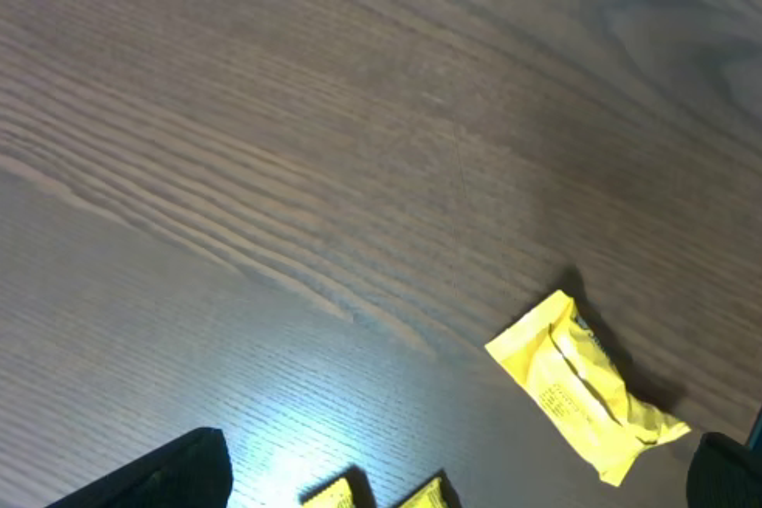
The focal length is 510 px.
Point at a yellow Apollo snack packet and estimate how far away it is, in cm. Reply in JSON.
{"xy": [547, 349], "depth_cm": 28.9}
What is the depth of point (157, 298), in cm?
32.3
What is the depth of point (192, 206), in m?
0.326
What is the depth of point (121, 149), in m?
0.328
